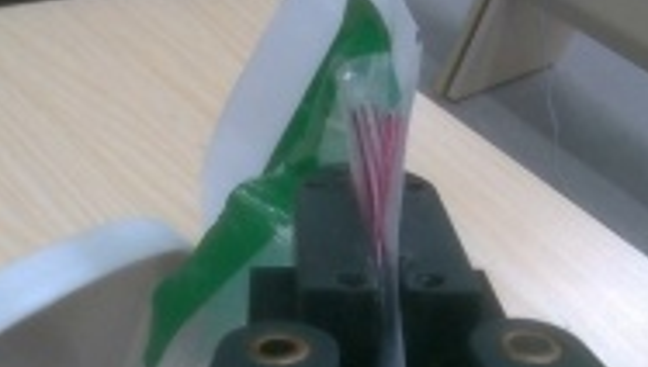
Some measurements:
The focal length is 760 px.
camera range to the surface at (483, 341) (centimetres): 7.1
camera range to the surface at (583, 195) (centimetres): 183.1
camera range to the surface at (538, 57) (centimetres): 215.2
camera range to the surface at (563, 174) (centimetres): 187.6
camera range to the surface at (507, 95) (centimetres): 210.4
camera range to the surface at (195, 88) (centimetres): 51.3
